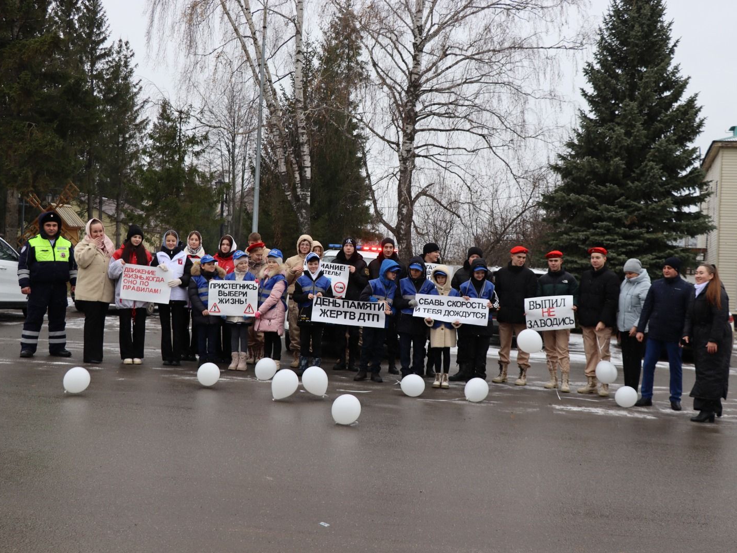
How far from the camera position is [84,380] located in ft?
29.7

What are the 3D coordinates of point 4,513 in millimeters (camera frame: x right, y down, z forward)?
(-2385, 1554, 5028)

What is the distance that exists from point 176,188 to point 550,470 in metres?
29.5

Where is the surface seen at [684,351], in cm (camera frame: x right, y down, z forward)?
(745, 178, 1771)

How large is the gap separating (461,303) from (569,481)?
5.26m

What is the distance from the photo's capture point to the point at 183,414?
327 inches

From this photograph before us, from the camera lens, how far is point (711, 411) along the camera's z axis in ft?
31.1

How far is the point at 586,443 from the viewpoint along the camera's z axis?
7.86 metres

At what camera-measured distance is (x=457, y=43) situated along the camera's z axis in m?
21.6

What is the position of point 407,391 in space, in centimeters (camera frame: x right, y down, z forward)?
(53, 155, 1020)

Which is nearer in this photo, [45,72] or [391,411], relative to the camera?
[391,411]

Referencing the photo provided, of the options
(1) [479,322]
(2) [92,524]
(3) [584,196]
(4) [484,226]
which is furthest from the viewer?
(4) [484,226]

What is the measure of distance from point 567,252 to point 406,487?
20710mm

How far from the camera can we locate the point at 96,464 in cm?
620

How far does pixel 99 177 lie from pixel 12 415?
4599cm

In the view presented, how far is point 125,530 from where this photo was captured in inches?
187

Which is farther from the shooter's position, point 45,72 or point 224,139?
point 224,139

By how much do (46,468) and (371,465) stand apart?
2.63 metres

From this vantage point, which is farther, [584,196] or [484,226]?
[484,226]

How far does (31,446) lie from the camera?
263 inches

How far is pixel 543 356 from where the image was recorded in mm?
17201

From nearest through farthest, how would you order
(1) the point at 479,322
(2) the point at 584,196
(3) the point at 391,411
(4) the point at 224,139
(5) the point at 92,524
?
(5) the point at 92,524 < (3) the point at 391,411 < (1) the point at 479,322 < (2) the point at 584,196 < (4) the point at 224,139

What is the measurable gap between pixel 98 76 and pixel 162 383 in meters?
43.7
